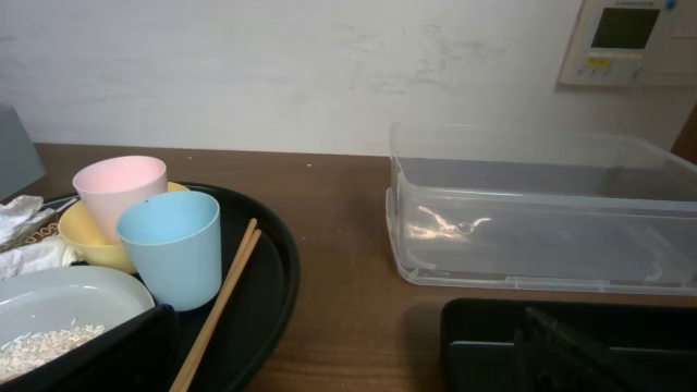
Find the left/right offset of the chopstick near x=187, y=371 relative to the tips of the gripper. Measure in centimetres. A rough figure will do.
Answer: Left by 11 centimetres.
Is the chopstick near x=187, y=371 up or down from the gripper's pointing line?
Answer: Down.
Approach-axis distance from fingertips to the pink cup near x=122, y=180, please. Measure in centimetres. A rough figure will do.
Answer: 25 centimetres.
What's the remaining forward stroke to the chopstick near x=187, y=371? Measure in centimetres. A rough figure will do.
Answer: 9 centimetres.
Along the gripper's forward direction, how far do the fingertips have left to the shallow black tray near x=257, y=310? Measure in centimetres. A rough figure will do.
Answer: 16 centimetres.
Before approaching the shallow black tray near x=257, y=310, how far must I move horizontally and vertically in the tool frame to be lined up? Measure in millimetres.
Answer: Left by 77 millimetres, down by 148 millimetres.
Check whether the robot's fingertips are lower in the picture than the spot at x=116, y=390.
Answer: No.
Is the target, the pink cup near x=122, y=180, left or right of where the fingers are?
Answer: Left.
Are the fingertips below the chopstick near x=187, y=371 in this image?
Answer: No.
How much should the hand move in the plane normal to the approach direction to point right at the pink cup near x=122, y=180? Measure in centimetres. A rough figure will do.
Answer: Left by 23 centimetres, down by 6 centimetres.
